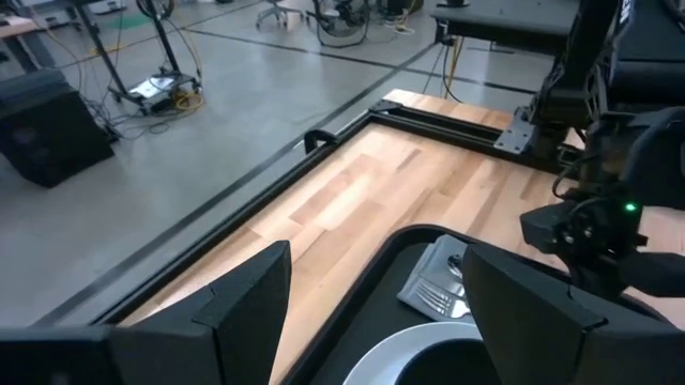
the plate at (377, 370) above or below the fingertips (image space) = below
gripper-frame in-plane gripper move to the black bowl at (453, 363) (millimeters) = 97 right, 220 down
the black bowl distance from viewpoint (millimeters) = 345
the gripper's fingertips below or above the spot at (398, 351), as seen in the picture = above
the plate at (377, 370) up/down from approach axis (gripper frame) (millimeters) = 257 down
